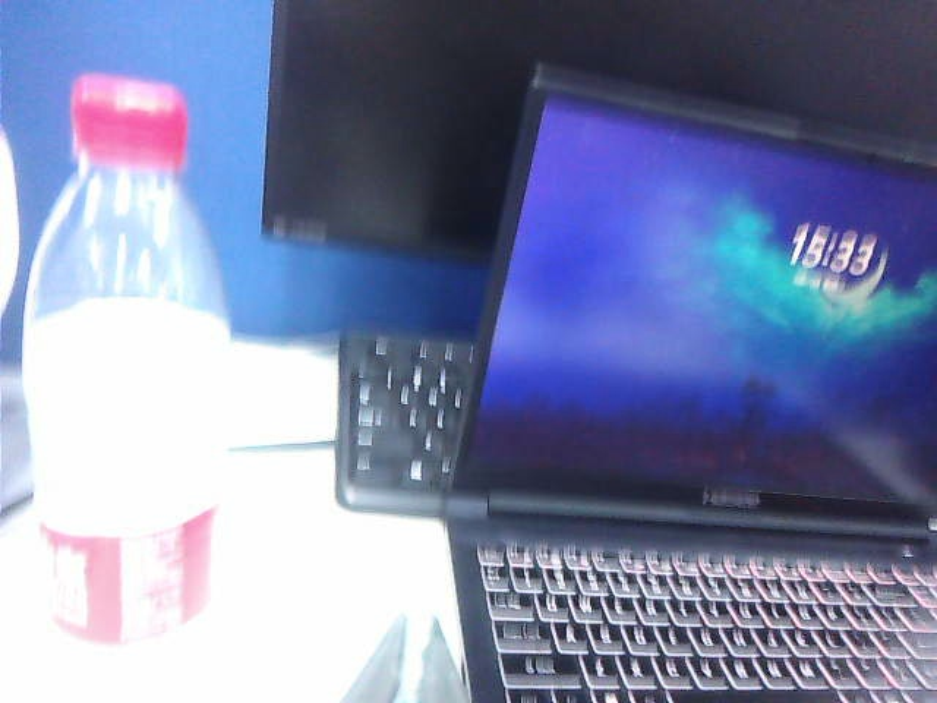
the separate black keyboard near <404, 387> axial distance ahead of gripper (cm): 33
the separate black keyboard near <404, 387> lateral offset from jaws (cm): 5 left
